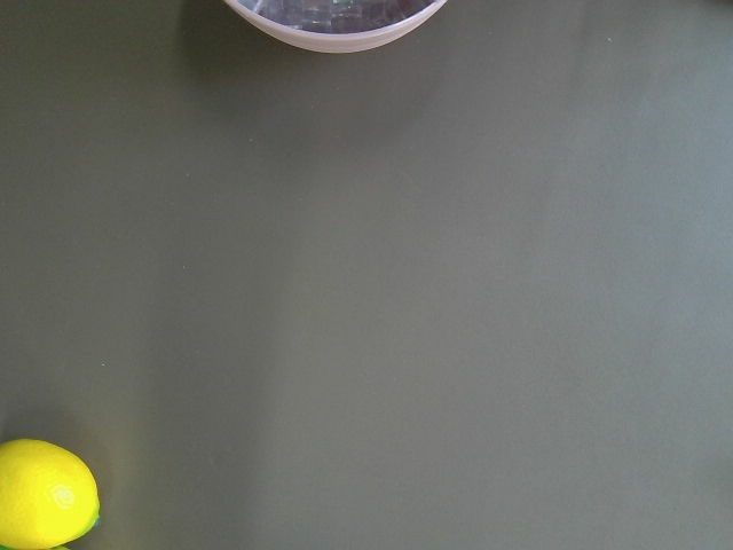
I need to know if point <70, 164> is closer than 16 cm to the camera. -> no
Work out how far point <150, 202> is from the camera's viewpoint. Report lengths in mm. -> 399 mm
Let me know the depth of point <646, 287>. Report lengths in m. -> 0.417 m
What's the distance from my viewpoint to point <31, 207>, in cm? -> 39.5 cm
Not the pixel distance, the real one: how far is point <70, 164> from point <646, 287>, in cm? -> 45.2 cm
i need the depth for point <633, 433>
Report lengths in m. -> 0.420 m
